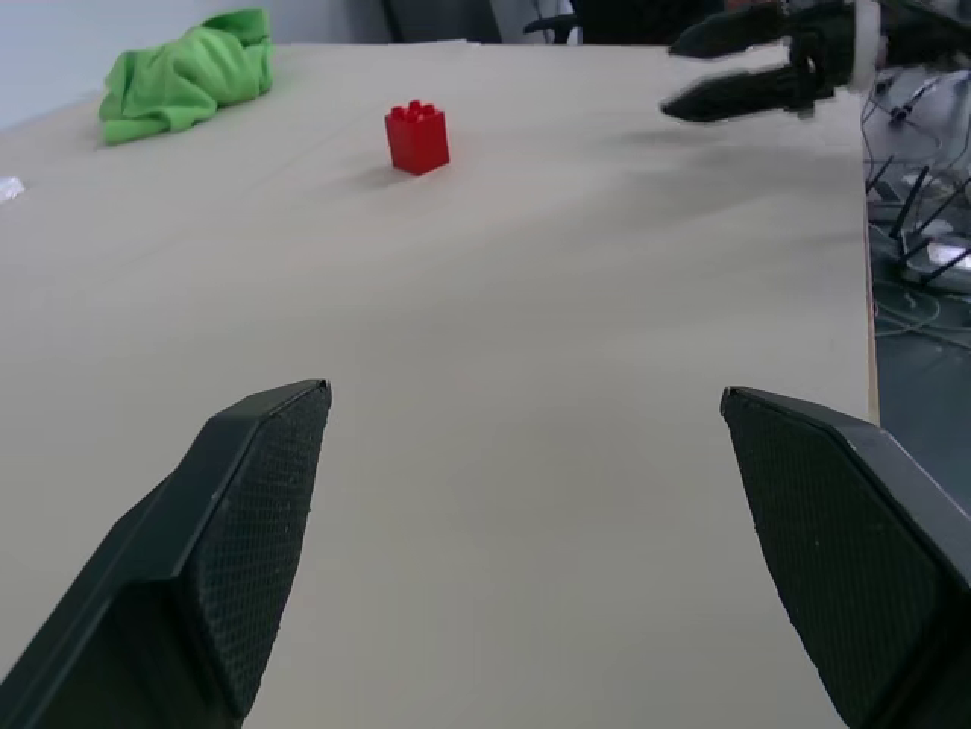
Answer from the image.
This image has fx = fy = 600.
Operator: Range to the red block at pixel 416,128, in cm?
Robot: 43.3 cm
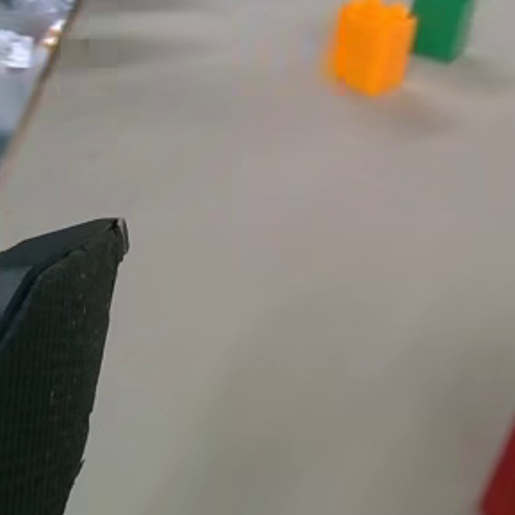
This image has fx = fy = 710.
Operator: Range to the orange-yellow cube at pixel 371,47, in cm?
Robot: 34.8 cm
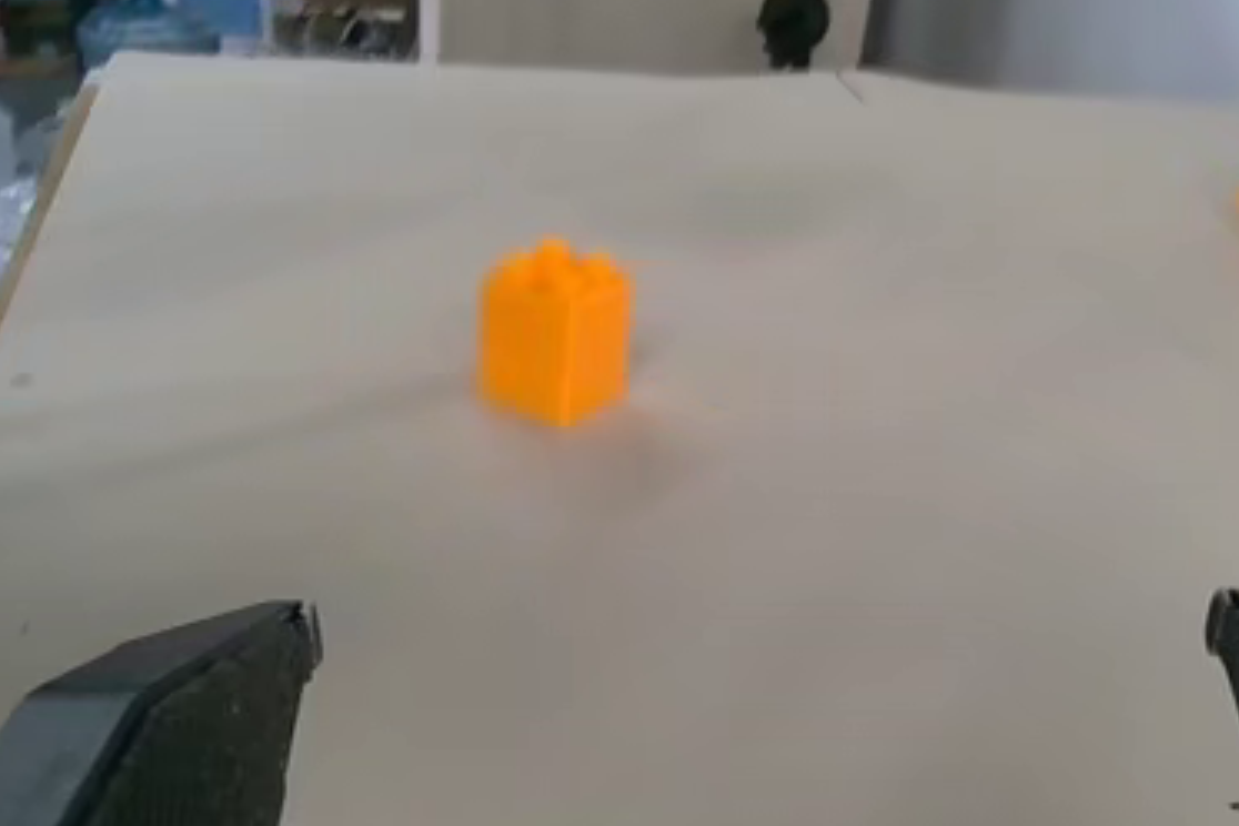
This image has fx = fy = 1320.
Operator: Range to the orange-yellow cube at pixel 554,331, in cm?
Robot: 35.8 cm
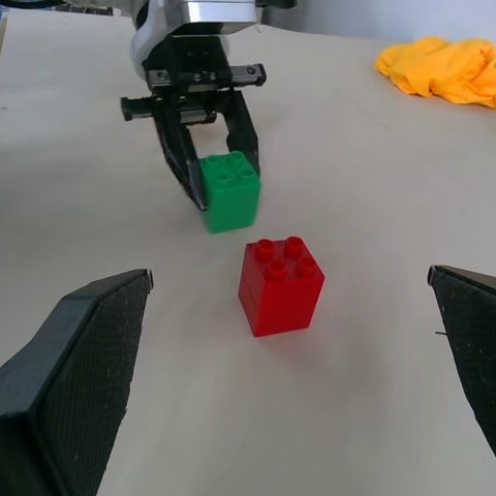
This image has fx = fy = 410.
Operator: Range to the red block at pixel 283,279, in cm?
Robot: 18.6 cm
